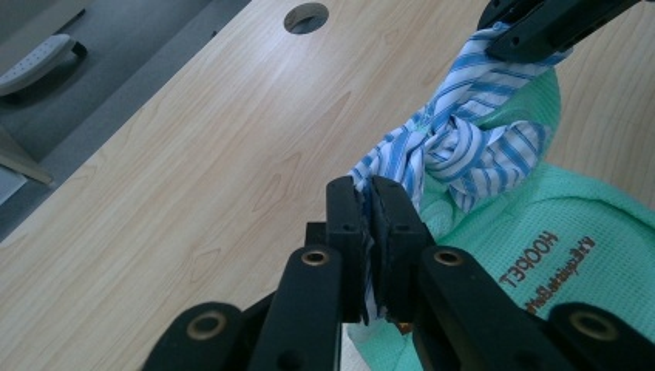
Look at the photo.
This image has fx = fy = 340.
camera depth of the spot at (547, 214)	0.21 m.
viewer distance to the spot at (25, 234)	0.30 m.
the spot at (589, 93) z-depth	0.24 m.
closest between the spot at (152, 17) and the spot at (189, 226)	The spot at (189, 226).
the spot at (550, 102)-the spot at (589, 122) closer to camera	The spot at (550, 102).
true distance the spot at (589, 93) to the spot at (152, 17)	1.54 m.
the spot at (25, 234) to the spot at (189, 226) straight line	0.16 m.
